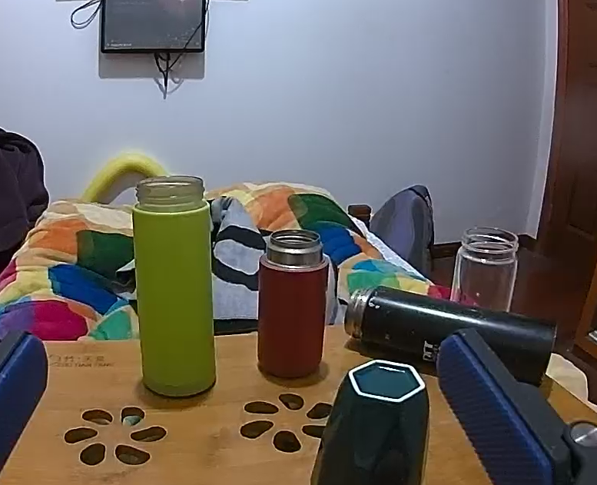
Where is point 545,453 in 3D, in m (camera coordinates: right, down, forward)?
(0.048, 0.041, 0.075)

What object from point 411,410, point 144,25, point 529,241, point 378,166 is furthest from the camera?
point 529,241

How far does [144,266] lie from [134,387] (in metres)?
0.120

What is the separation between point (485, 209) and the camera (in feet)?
7.996

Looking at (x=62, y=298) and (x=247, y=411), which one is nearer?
(x=247, y=411)

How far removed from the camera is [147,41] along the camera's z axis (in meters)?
1.585

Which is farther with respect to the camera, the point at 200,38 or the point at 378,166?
the point at 378,166

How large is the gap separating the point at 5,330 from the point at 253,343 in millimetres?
385

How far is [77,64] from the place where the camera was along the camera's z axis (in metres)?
1.585

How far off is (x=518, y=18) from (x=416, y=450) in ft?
8.343

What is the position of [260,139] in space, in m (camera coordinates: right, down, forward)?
(-0.154, -0.427, 1.927)

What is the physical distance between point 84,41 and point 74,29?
64 millimetres

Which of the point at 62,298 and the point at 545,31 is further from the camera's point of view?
the point at 545,31

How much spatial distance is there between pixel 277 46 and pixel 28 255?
1387 millimetres

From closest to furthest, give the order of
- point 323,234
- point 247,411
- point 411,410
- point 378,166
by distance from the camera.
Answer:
point 411,410
point 247,411
point 323,234
point 378,166

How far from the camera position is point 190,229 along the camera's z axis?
34.6 cm

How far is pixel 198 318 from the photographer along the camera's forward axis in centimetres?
37.2

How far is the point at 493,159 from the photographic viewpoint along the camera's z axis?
92.43 inches

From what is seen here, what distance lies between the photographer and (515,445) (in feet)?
0.271

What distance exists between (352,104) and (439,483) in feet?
6.162

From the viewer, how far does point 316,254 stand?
0.401 m

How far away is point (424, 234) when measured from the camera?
1995 mm

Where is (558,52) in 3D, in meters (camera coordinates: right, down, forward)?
(1.465, -0.991, 2.171)
